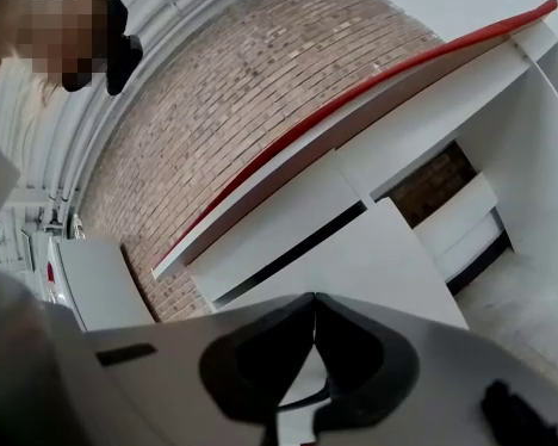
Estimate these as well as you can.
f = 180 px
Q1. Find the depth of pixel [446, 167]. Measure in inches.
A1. 22.1 inches, roughly.

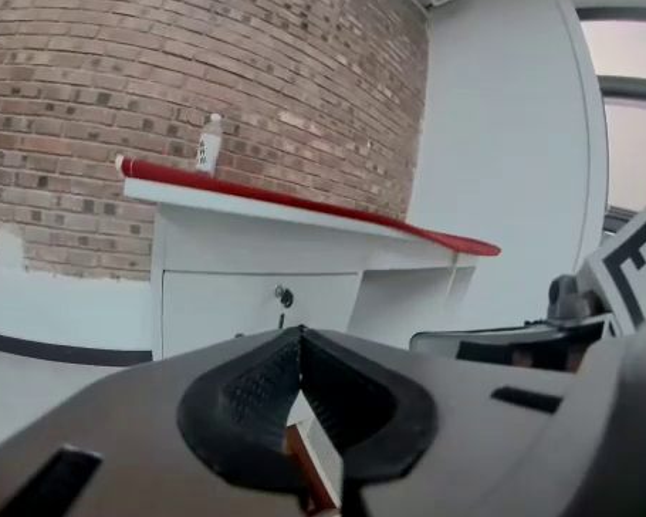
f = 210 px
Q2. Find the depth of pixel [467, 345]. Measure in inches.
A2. 4.9 inches, roughly.

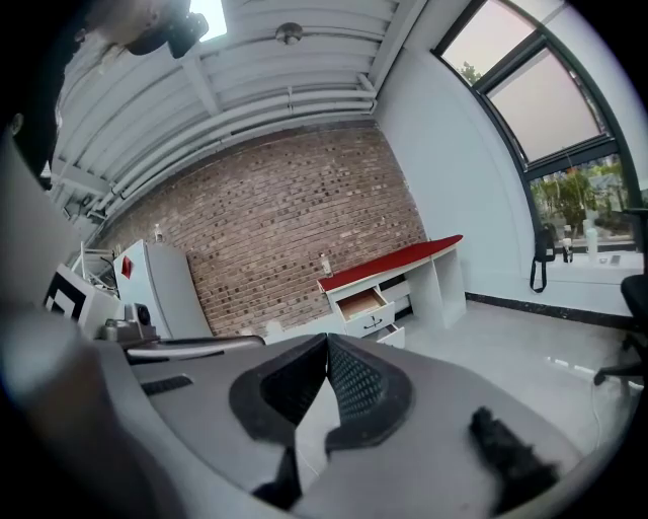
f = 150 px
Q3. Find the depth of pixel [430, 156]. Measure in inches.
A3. 47.7 inches, roughly.

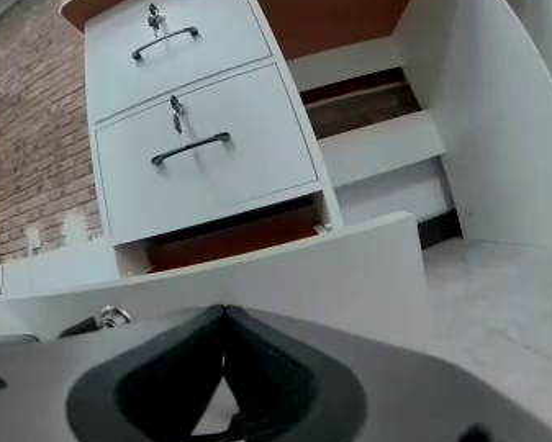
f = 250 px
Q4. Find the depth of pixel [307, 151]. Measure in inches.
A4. 12.0 inches, roughly.

